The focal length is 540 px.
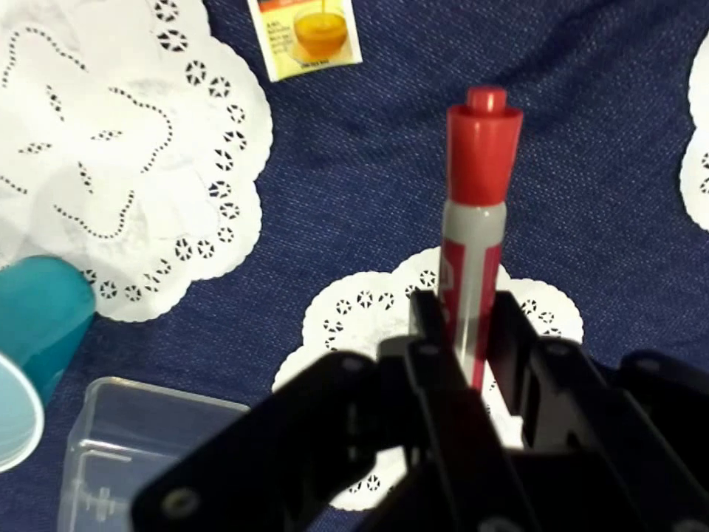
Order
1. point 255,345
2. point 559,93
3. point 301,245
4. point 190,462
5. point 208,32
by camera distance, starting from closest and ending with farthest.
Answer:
point 190,462
point 208,32
point 559,93
point 301,245
point 255,345

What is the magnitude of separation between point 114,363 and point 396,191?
23.8 cm

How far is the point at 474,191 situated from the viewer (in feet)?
0.458

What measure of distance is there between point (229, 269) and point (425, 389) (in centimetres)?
27.6

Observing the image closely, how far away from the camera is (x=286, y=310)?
381 millimetres

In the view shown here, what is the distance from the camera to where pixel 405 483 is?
9.0cm

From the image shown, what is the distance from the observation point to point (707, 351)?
16.20 inches

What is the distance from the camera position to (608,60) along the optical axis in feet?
1.045

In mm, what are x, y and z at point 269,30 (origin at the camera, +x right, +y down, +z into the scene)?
(-47, -131, 304)

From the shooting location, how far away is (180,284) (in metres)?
0.369

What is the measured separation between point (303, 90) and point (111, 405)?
0.842ft

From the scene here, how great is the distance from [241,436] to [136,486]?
328 millimetres

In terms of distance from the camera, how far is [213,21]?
0.989ft

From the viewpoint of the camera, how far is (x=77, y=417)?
0.389m

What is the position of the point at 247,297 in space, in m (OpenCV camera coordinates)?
(-0.074, 0.022, 0.377)

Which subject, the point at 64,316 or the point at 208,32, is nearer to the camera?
the point at 208,32

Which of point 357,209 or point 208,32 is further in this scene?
point 357,209

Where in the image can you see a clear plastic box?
[107,442]
